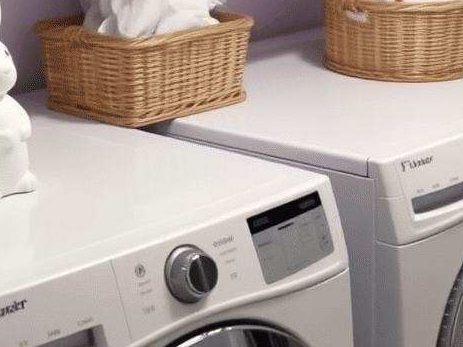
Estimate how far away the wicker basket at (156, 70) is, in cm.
222.9
